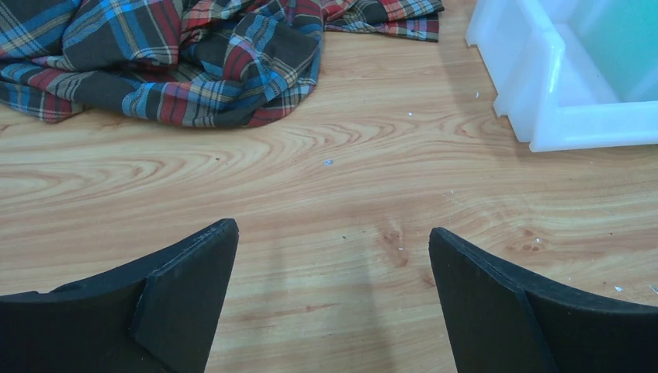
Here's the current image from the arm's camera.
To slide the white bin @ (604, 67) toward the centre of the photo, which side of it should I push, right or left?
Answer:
Right.
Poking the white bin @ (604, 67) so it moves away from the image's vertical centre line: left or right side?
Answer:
Left.
